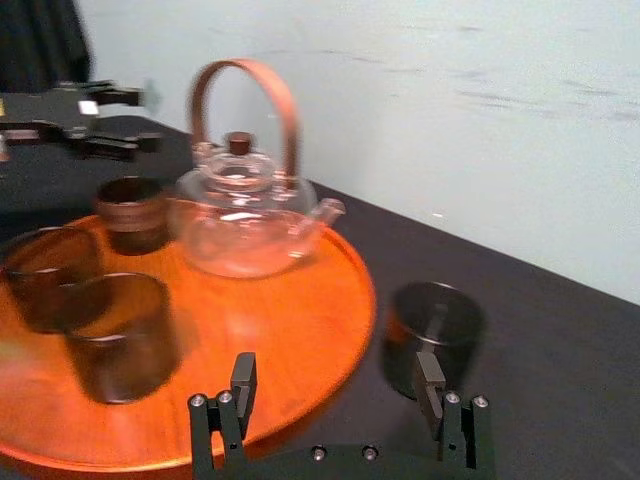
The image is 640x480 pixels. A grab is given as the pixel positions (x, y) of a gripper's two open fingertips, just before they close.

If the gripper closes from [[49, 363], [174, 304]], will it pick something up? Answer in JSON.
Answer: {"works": true}

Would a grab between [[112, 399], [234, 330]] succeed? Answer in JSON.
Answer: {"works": false, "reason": "slips"}

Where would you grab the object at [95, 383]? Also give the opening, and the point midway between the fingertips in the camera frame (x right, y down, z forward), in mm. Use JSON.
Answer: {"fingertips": [[45, 358], [187, 314]], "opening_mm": 89, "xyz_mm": [-135, 60, 264]}

